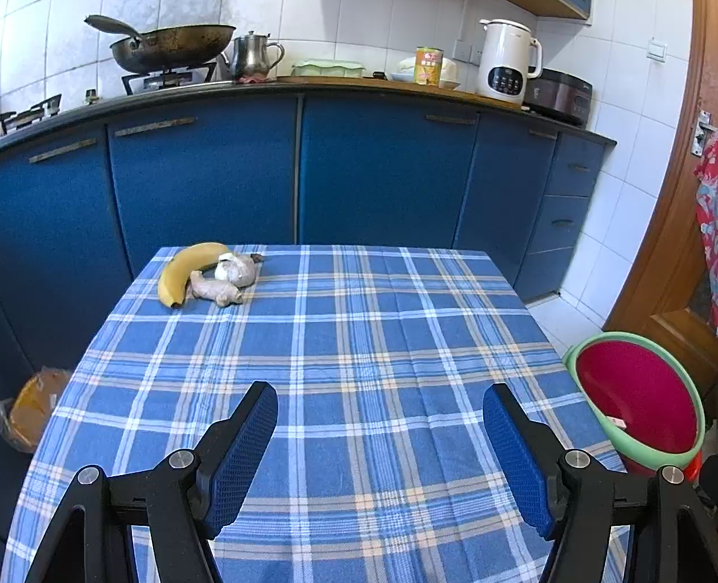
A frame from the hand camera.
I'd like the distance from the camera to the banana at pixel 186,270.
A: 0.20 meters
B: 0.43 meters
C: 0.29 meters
B
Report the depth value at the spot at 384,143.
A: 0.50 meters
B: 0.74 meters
B
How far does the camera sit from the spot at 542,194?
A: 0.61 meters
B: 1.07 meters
B
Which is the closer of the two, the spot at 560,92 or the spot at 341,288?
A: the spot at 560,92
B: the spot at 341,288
B
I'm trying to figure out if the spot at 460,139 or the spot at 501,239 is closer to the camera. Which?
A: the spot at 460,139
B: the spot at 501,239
A
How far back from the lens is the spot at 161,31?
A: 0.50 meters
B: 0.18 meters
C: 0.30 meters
A
